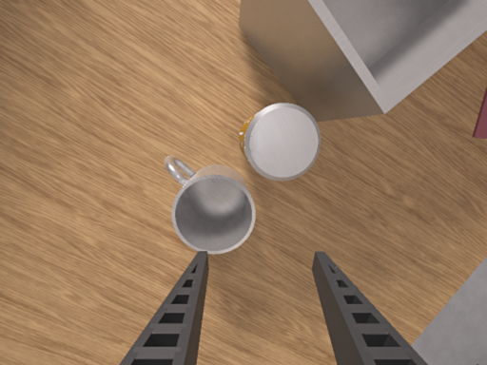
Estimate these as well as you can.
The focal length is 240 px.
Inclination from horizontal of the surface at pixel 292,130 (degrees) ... 0
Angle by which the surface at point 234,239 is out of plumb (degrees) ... 1
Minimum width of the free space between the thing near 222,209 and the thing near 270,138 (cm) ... 2.1
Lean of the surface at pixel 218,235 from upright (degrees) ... 1
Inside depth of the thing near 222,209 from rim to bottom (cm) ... 8.2
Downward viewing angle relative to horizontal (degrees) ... 78
